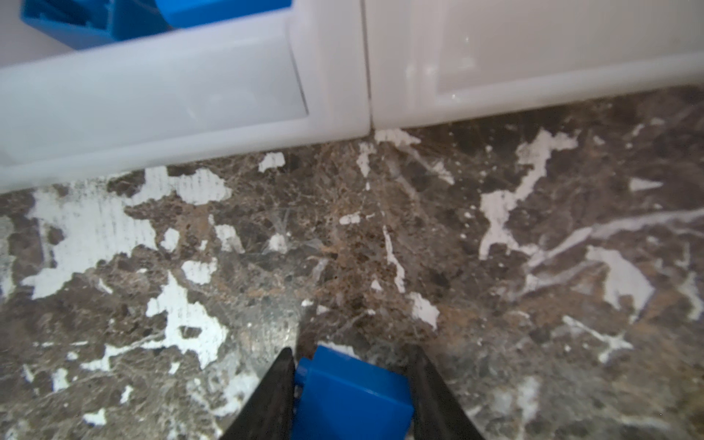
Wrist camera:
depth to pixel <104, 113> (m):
0.06
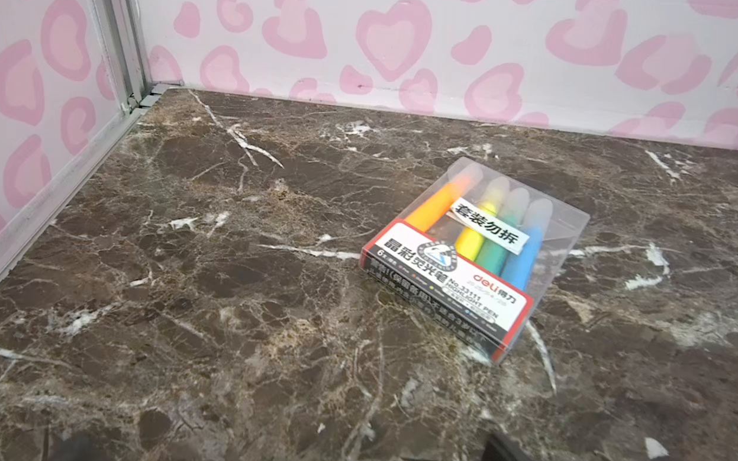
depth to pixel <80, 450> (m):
0.08
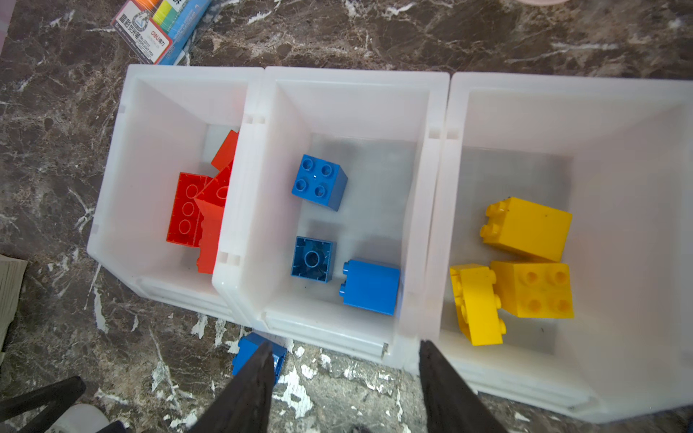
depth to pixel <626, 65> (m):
0.19
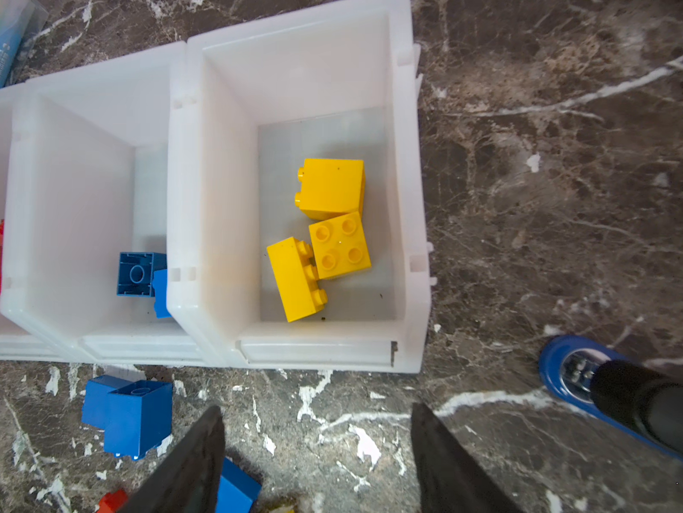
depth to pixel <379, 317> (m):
0.20
